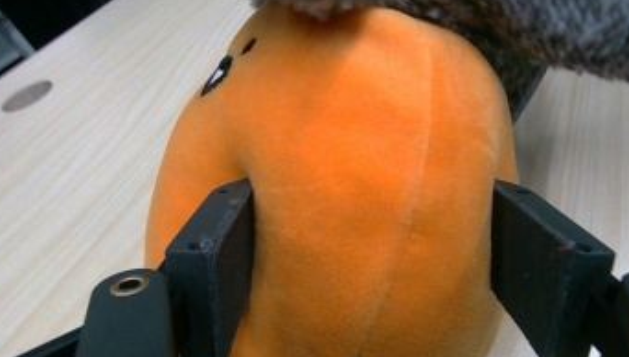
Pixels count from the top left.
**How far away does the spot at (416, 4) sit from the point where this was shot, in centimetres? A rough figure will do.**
~10 cm

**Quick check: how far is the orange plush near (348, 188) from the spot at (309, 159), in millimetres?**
~11 mm

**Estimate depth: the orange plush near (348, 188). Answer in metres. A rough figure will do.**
~0.09 m

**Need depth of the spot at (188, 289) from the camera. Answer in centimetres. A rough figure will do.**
~7 cm

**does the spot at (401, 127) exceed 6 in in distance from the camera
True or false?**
False

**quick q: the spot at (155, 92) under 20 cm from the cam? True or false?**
False

